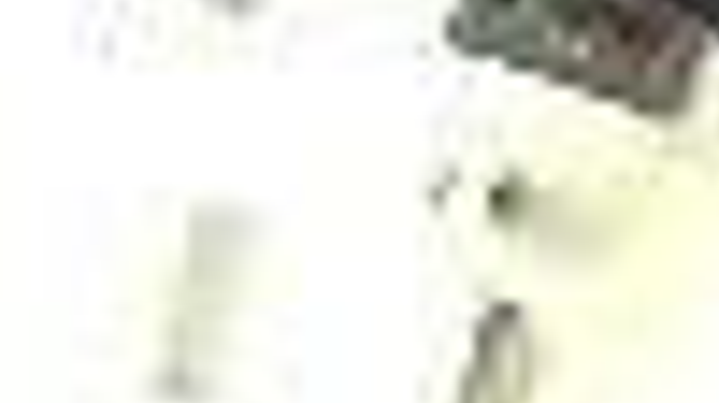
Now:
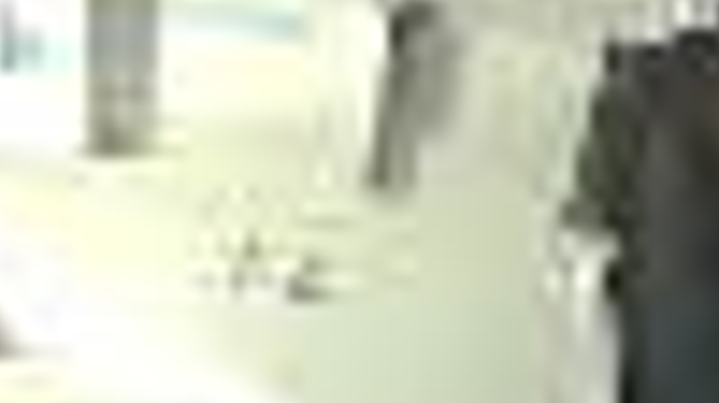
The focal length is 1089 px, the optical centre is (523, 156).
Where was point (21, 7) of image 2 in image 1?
[115, 232]
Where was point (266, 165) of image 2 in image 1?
out of view
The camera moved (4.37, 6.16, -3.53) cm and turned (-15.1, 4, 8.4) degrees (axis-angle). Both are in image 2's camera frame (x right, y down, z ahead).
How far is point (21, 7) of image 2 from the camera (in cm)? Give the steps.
In image 1: (115, 232)
Lens distortion: too large to triangulate
Depth ≈ 312.4 cm
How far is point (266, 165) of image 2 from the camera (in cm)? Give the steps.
In image 1: out of view, so can't triangulate
Depth ≈ 342.2 cm
